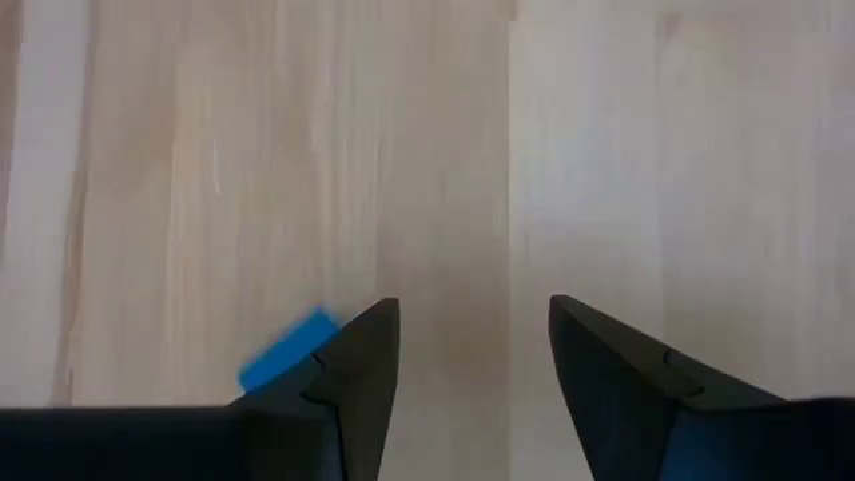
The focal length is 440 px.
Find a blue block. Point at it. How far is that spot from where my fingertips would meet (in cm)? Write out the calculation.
Where the fingertips would meet: pixel (470, 317), depth ≈ 10.9 cm
Blue block: pixel (313, 332), depth ≈ 13.7 cm
Forward = object depth - fingertip depth = 13.7 - 10.9 = 2.8 cm
Right of the fingertips ≈ -4.7 cm
Down from the fingertips ≈ 0.9 cm
Distance = sqrt(forward^2 + right^2 + down^2) = sqrt(2.8^2 + (-4.7)^2 + 0.9^2) = 5.5 cm
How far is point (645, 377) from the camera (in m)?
0.066
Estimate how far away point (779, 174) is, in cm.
12.9
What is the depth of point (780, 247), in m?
0.127
